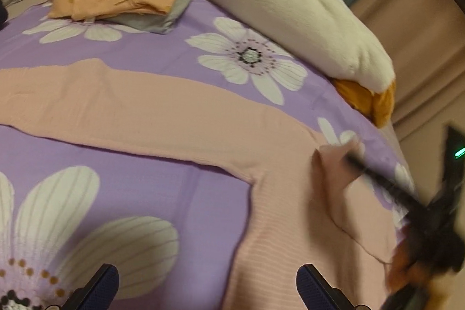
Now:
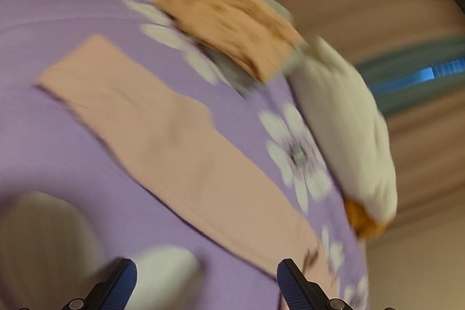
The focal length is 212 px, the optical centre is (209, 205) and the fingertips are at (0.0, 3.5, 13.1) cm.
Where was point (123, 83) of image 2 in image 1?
[23, 86]
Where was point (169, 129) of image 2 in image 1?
[60, 92]
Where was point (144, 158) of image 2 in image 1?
[41, 119]
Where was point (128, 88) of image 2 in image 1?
[27, 86]
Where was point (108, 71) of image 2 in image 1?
[11, 86]
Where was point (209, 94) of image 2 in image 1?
[116, 48]
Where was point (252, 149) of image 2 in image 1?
[172, 67]
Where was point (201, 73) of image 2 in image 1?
[103, 38]
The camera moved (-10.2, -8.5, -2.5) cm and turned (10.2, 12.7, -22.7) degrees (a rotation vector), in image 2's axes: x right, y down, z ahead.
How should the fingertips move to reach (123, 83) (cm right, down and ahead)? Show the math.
In image 1: (23, 86)
Lens distortion: too large to triangulate
Estimated depth ≈ 15.4 cm
Right of the camera ≈ -7.6 cm
Down from the camera ≈ -10.7 cm
From the fingertips = (right, down, depth) - fingertips = (-7.6, -10.7, 15.4) - (0.0, 3.5, 13.1) = (-7.6, -14.2, 2.3) cm
Would the fingertips close on that exact spot? no
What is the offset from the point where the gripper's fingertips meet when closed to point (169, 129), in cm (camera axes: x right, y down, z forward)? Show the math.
In image 1: (60, 92)
Lens distortion: too large to triangulate
Estimated depth ≈ 17.8 cm
Right of the camera ≈ -3.5 cm
Down from the camera ≈ -6.7 cm
From the fingertips = (right, down, depth) - fingertips = (-3.5, -6.7, 17.8) - (0.0, 3.5, 13.1) = (-3.5, -10.2, 4.7) cm
Would the fingertips close on that exact spot? no
